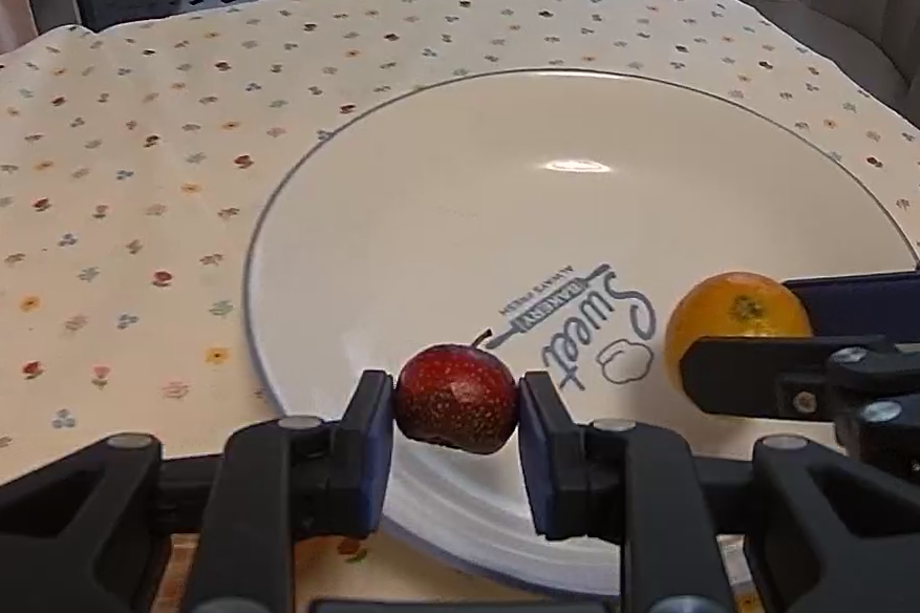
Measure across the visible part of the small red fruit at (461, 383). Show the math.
Actual size ≈ 2.0 cm
Edge pixels: (447, 445), (470, 347)
Size in the image = sqrt((470 - 447)^2 + (445 - 347)^2) = 101 px
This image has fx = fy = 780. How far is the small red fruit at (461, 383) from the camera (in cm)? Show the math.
Depth = focal length * actual size / size in the image = 780 * 2.0 / 101 = 15.4 cm
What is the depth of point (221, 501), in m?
0.079
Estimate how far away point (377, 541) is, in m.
0.190
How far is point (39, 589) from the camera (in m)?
0.056
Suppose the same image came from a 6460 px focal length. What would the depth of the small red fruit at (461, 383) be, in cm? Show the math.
Depth = focal length * actual size / size in the image = 6460 * 2.0 / 101 = 127.9 cm
